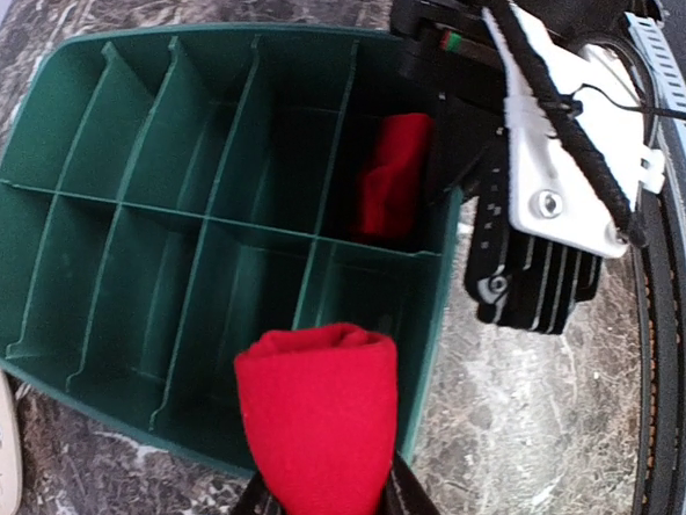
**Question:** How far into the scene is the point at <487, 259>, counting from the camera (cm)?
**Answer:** 9.6cm

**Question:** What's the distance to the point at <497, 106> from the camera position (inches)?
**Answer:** 4.5in

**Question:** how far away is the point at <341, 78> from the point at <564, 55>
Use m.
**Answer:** 0.166m

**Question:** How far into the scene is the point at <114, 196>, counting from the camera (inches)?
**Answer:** 10.3in

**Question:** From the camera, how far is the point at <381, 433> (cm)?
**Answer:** 7.3cm

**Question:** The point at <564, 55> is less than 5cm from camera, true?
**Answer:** no

